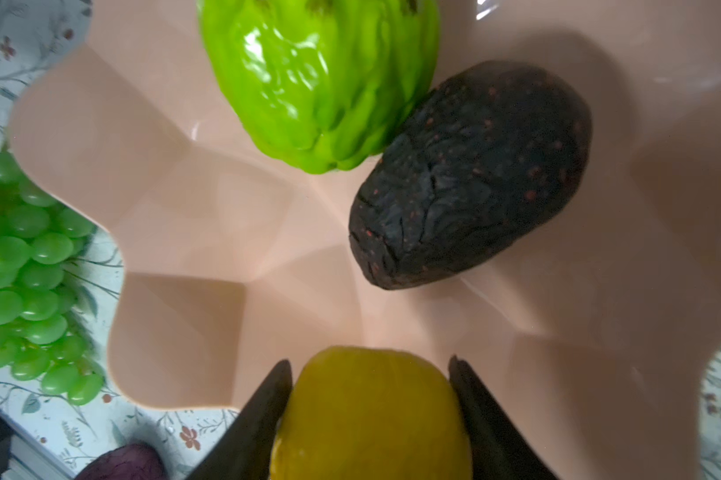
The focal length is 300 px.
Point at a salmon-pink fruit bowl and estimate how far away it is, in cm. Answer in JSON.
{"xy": [588, 324], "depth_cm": 10.3}
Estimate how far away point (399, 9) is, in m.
0.071
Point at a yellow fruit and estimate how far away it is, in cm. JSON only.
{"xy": [372, 418], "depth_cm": 6.9}
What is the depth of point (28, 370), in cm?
19.9
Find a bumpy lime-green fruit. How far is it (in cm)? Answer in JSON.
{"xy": [319, 24], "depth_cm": 6.6}
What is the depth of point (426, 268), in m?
0.094
